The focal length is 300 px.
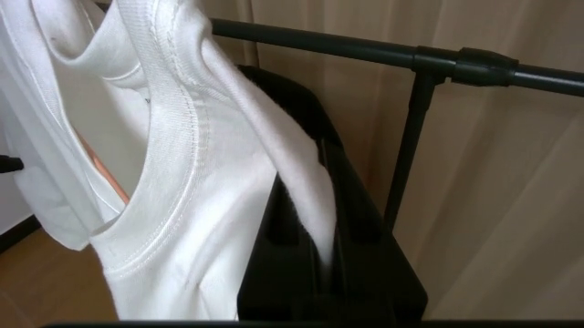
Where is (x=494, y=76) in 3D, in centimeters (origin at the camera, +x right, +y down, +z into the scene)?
(18.4, -7.8, 26.0)

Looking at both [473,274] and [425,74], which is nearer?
[425,74]

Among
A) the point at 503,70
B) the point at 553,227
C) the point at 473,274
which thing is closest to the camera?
the point at 503,70

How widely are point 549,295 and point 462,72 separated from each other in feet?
2.49

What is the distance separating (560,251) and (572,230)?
2.84 inches

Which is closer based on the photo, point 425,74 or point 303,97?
point 425,74

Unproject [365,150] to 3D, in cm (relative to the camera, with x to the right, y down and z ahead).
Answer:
(18.9, -3.2, 73.6)

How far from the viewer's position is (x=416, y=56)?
0.952 feet

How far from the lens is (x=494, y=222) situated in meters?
0.66

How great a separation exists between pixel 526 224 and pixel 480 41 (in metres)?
0.43

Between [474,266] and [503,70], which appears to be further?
[474,266]

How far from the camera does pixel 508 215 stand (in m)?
0.63

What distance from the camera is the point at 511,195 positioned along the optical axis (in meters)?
0.60

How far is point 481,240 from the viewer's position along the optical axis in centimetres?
71.6

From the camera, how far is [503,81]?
10.20 inches

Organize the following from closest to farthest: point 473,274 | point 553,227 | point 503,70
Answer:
point 503,70 < point 553,227 < point 473,274

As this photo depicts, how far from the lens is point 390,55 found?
1.000 feet

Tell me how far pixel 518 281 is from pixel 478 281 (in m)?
0.10

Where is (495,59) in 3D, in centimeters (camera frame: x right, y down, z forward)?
(18.5, -9.4, 26.0)

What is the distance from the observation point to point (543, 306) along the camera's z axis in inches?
29.05

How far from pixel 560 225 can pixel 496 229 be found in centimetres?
11.5

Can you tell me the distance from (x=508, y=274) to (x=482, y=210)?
8.85 inches

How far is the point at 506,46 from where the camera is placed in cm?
41.1
